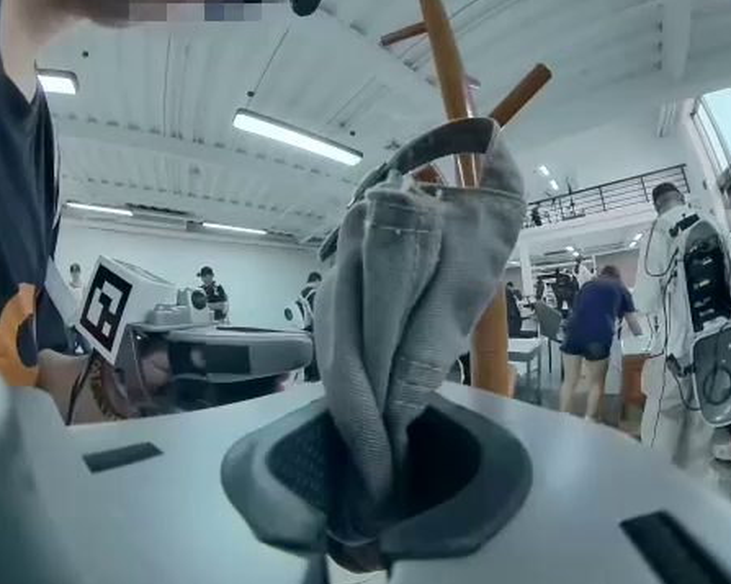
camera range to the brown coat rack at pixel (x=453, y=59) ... 0.6 feet
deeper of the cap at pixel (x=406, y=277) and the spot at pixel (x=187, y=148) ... the spot at pixel (x=187, y=148)
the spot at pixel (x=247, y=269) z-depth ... 13.6 feet
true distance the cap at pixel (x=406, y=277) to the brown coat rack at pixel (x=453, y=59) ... 1.0 feet
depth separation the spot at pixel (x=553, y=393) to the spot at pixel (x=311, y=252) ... 8.5 feet
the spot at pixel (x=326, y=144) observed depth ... 6.7 feet
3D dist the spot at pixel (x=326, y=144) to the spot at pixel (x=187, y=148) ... 5.7 feet
